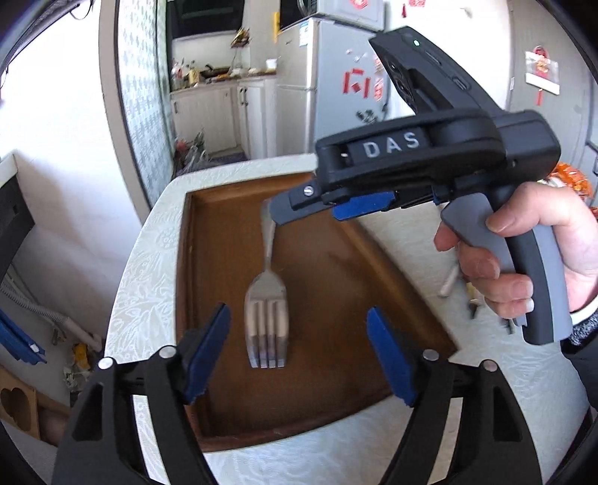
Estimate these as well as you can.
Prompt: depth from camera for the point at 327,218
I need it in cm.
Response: 25.5cm, roughly.

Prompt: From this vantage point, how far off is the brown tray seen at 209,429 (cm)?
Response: It's about 9.7cm away.

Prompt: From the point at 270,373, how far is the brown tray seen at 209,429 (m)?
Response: 0.057m

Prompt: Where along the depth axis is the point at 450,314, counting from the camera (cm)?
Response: The depth is 17.0cm.

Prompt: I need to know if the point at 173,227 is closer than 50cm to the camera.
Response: yes

